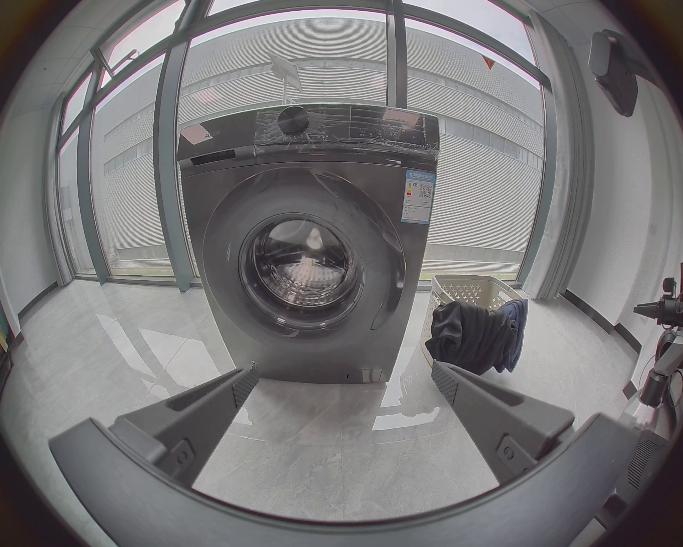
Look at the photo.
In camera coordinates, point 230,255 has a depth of 39.5 centimetres.
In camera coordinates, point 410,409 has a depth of 53.8 centimetres.
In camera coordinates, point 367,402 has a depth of 57.2 centimetres.
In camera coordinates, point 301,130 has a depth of 29.1 centimetres.
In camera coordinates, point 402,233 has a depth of 38.7 centimetres.
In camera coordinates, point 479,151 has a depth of 94.4 centimetres.
